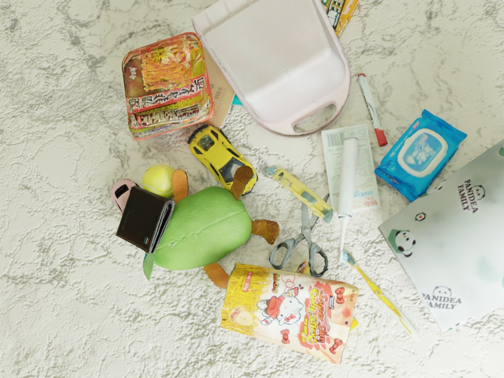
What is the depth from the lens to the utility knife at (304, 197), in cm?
86.1
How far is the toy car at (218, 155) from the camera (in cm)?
89.1
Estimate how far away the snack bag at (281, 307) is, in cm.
77.8
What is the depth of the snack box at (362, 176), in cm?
86.1
